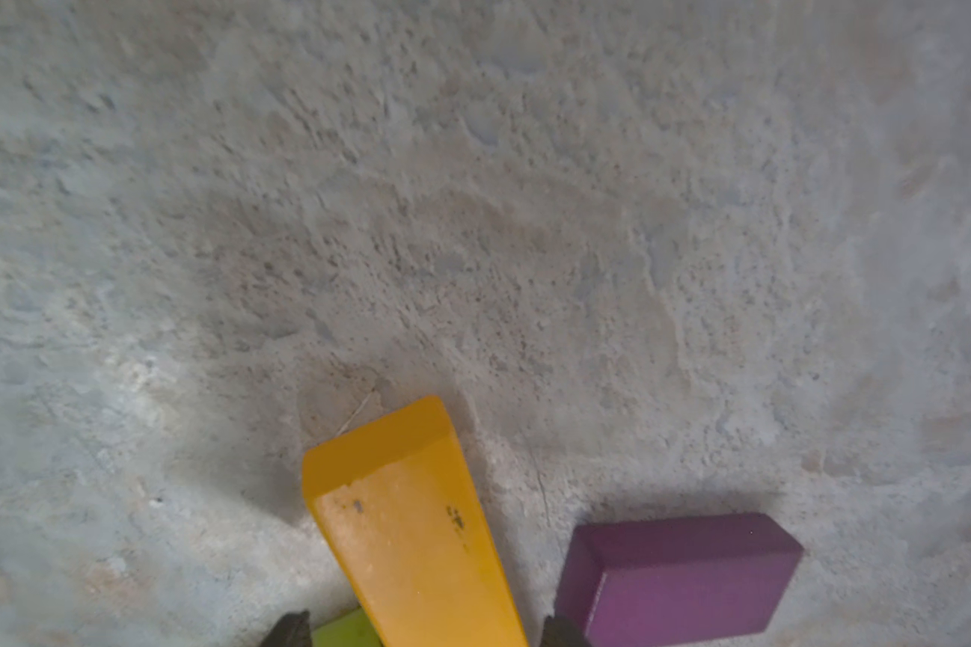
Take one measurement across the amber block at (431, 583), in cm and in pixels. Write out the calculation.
Physical size ≈ 2.7 cm
Opposite edges: (366, 613), (497, 554)
Size in the image = √((497 - 366)² + (613 - 554)²) = 144 px
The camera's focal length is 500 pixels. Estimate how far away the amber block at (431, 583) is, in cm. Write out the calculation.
Distance = focal length · physical size / size in the image = 500 · 2.7 / 144 = 9.4 cm
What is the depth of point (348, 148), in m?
0.080
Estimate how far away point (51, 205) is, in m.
0.074
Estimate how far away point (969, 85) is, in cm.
10.0
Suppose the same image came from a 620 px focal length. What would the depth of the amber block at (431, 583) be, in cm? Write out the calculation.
Distance = focal length · physical size / size in the image = 620 · 2.7 / 144 = 11.6 cm
